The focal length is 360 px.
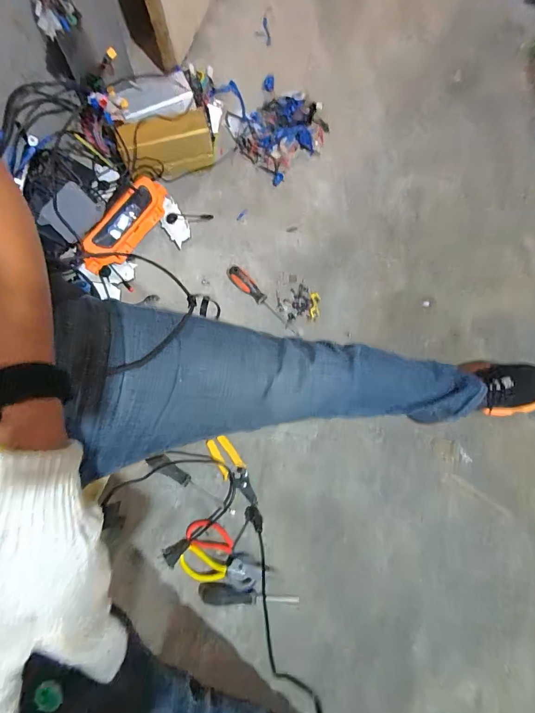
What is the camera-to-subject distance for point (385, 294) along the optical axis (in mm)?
831

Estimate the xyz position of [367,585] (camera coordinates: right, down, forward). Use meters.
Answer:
(0.193, 0.444, 0.695)

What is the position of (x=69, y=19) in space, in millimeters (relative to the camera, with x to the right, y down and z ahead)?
(-362, -618, 657)

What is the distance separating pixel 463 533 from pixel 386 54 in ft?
4.537

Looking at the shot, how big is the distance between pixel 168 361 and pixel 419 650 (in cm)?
73.7

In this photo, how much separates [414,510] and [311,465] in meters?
0.230

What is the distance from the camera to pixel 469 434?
779 mm

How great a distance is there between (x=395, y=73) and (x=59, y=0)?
39.26 inches

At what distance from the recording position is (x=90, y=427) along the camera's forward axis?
0.340 metres

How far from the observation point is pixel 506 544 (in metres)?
0.703

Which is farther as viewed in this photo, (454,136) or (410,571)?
(454,136)

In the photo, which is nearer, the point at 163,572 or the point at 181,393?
the point at 181,393

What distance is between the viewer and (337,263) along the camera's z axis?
0.860 metres

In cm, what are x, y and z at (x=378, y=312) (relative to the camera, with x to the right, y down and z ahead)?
(25.5, -10.1, 82.4)

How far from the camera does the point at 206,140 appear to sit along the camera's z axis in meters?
0.849

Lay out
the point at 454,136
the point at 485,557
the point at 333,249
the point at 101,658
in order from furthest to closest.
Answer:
the point at 454,136 > the point at 333,249 > the point at 485,557 > the point at 101,658

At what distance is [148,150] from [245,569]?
930 millimetres

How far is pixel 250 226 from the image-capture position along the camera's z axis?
2.909 ft

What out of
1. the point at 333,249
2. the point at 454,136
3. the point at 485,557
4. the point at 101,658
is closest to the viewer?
the point at 101,658

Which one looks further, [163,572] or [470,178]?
[470,178]

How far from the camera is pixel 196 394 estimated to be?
38.7 centimetres

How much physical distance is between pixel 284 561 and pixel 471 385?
1.630ft

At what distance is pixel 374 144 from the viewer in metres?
0.948
